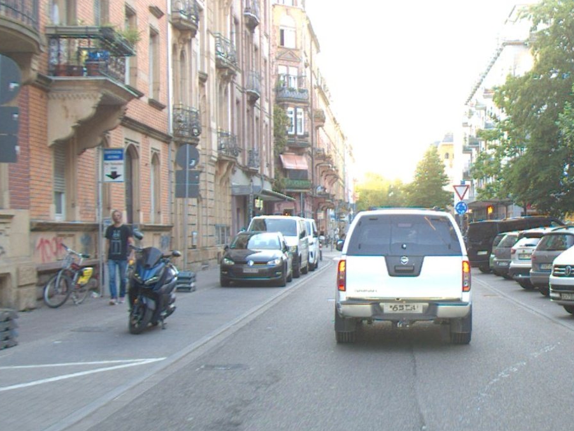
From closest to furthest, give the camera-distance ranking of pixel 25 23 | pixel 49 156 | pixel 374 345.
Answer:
pixel 374 345 → pixel 25 23 → pixel 49 156

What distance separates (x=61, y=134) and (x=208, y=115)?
18.8 meters

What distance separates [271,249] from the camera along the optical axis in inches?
1113

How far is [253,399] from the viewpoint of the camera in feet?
30.8

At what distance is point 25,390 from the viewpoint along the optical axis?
32.3 ft

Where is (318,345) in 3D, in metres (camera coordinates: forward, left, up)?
(13.54, -0.41, -1.63)

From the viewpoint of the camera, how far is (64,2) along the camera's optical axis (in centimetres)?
2185

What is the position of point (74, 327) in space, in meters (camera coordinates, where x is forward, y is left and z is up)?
(16.18, 3.23, -1.63)

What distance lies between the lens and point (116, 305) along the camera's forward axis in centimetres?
2074

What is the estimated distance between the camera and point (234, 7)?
4609 cm

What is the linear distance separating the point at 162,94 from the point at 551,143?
2149 centimetres

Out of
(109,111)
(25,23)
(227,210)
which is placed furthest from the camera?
(227,210)

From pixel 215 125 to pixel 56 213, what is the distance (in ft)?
64.0

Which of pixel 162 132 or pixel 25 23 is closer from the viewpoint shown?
pixel 25 23

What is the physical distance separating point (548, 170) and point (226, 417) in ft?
127

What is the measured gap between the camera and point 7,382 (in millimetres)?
10429

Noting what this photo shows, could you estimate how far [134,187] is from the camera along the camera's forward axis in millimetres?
28802

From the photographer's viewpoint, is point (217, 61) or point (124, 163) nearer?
point (124, 163)

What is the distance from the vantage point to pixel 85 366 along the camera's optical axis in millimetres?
11515

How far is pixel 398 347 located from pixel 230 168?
30584 mm

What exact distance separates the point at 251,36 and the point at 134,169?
25.1 metres

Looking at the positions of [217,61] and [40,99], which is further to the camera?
[217,61]

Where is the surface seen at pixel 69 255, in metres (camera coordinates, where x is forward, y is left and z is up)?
(21.99, 4.46, -0.80)
